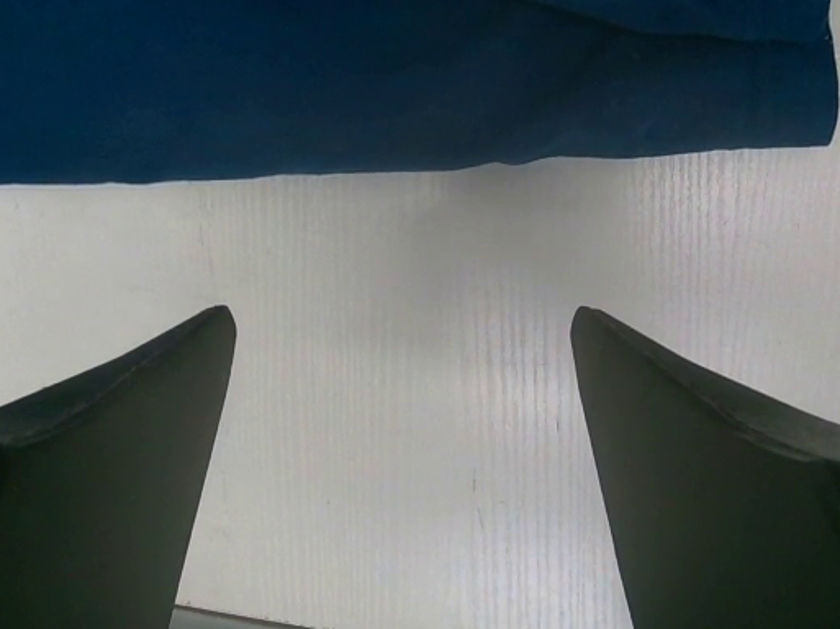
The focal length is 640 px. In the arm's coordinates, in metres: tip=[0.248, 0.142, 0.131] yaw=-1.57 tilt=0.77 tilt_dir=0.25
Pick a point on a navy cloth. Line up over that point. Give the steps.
Navy cloth: at (344, 12)
Where the gripper would land: (469, 256)
Offset right in the image ≈ -0.049 m
Offset up in the image ≈ 0.099 m
Image right, in the arm's axes = (cos(yaw), sin(yaw)) = (cos(-1.57), sin(-1.57)) = (0.001, -1.000)
Image up, in the arm's axes = (-sin(yaw), cos(yaw)) = (1.000, 0.001)
Move = offset right * image right + offset up * image up = -0.049 * (0.001, -1.000) + 0.099 * (1.000, 0.001) = (0.099, 0.049) m
New position = tip + move = (0.248, 0.142) + (0.099, 0.049) = (0.347, 0.191) m
Length of the move = sqrt(0.099^2 + 0.049^2) = 0.110 m
Already lined up (within 0.02 m)? 0.110 >= 0.02, so no
